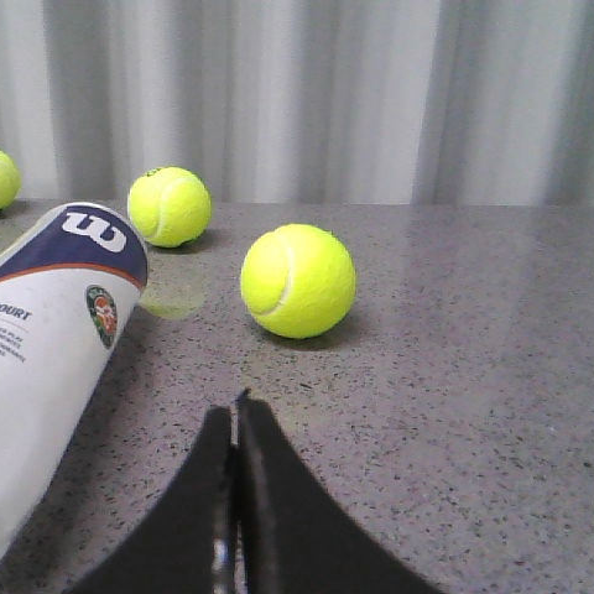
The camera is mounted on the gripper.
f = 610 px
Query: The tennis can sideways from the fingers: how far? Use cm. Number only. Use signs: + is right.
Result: -7.6
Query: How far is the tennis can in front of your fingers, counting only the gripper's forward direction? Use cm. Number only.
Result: 8.1
